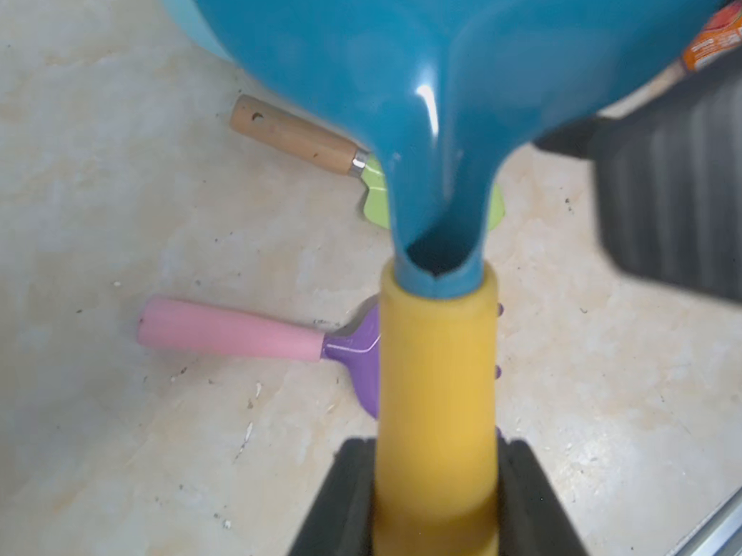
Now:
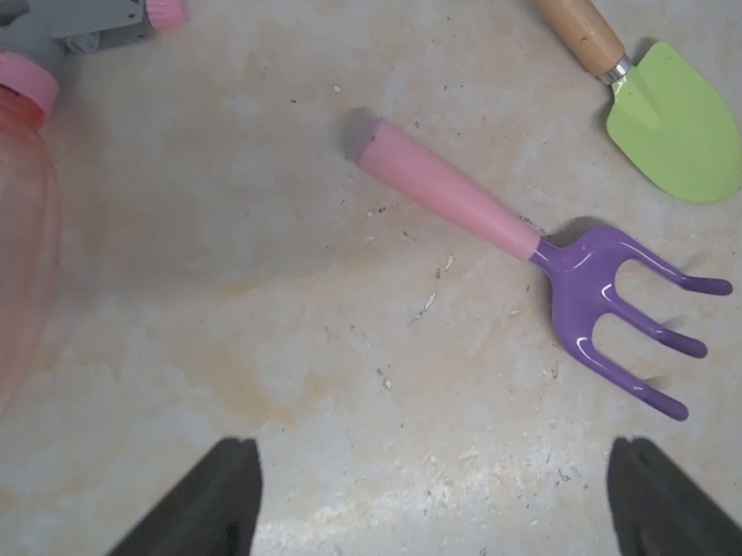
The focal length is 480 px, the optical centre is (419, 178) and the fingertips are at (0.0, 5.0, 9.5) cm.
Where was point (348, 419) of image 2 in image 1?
out of view
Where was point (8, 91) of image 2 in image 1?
out of view
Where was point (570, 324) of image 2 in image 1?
[379, 396]
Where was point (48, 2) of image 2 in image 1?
out of view
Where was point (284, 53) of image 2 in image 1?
[61, 274]
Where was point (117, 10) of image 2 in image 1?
out of view
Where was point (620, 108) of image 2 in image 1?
[375, 192]
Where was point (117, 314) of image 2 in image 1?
out of view
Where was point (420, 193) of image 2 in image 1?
[204, 345]
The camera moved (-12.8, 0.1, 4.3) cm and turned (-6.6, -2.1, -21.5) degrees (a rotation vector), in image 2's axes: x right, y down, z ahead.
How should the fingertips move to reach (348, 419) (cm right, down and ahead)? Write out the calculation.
Match in image 1: out of view, so can't triangulate
Depth: about 22.6 cm
Right of the camera: about -3.4 cm
Down from the camera: about 10.6 cm
From the fingertips = (right, down, depth) - fingertips = (-3.4, 10.6, 22.6) - (0.0, 5.0, 9.5) = (-3.4, 5.6, 13.1) cm
Between the fingers? no
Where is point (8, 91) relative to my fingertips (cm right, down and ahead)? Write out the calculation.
Match in image 1: out of view, so can't triangulate
Depth: about 18.9 cm
Right of the camera: about -16.3 cm
Down from the camera: about -3.3 cm
From the fingertips = (right, down, depth) - fingertips = (-16.3, -3.3, 18.9) - (0.0, 5.0, 9.5) = (-16.3, -8.3, 9.4) cm
Between the fingers? no
